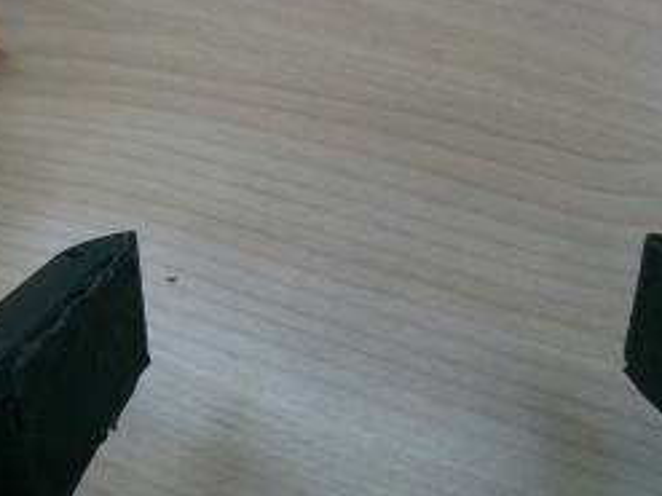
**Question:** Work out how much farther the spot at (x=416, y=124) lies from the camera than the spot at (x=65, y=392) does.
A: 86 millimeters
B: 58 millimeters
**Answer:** A

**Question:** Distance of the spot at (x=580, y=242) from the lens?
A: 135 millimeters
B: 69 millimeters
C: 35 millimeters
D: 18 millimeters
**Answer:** A

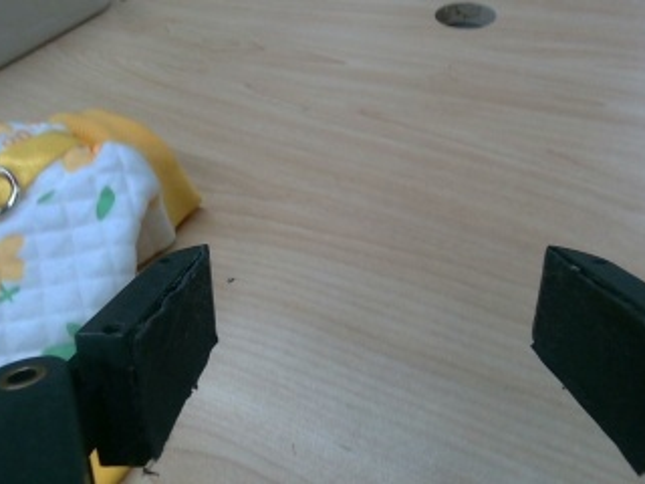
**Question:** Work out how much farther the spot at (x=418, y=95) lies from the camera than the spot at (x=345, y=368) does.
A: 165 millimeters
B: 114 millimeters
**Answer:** B

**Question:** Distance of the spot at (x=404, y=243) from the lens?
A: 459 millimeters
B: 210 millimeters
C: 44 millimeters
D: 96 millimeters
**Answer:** B

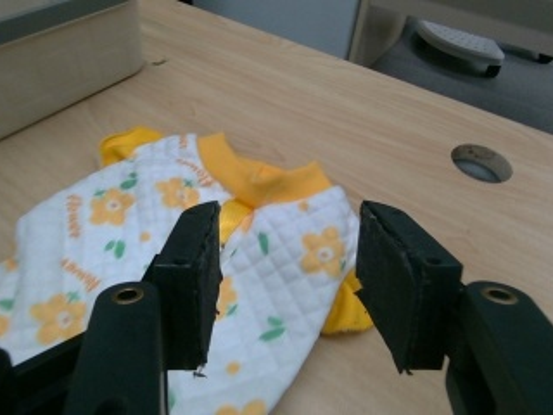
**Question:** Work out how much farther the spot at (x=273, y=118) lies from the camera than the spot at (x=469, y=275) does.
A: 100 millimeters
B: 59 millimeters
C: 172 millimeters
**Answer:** A

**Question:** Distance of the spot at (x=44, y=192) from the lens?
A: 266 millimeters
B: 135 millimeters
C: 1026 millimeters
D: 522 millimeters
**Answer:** A

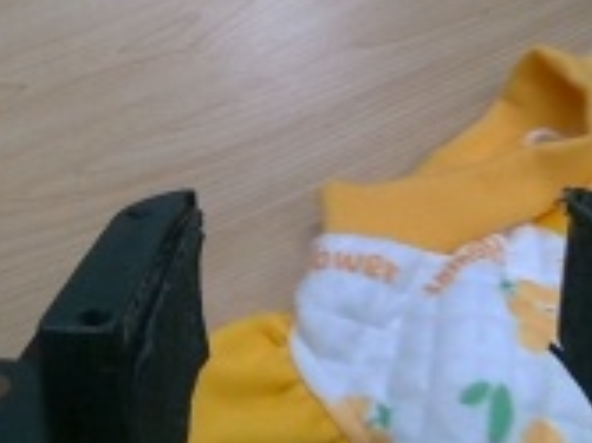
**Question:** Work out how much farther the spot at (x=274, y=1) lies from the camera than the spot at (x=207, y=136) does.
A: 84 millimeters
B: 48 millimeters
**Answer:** B

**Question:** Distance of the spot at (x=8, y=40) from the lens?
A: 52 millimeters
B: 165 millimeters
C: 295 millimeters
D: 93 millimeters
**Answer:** C

